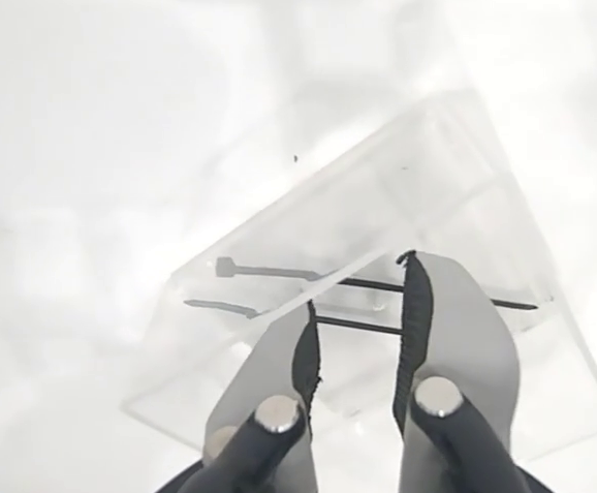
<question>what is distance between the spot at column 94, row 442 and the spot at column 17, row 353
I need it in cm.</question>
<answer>4.9cm</answer>
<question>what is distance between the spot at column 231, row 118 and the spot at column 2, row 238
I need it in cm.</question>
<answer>6.9cm</answer>
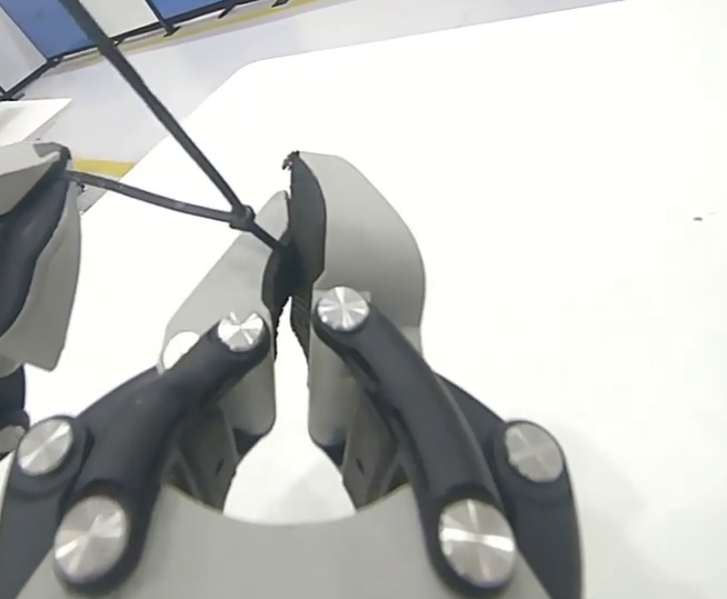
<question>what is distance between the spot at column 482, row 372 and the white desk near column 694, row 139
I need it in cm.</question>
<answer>17.2cm</answer>
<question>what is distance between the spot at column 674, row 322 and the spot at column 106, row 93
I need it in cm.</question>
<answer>363.0cm</answer>
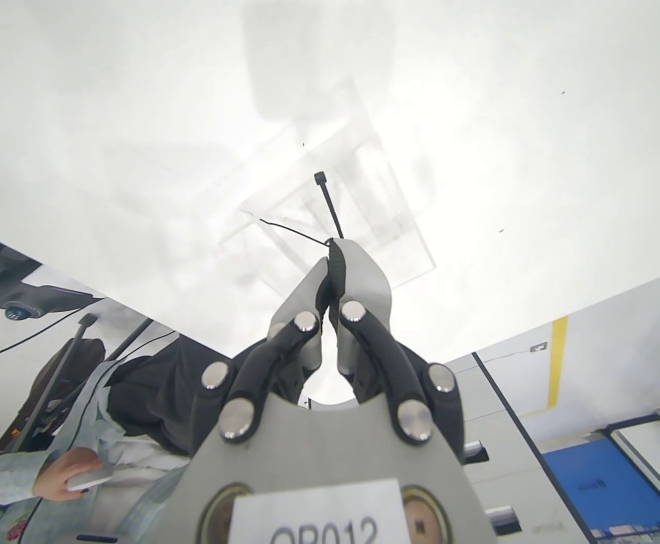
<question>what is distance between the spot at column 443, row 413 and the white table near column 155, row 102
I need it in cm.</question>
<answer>17.6cm</answer>
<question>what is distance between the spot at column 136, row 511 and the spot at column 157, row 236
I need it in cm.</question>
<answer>90.3cm</answer>
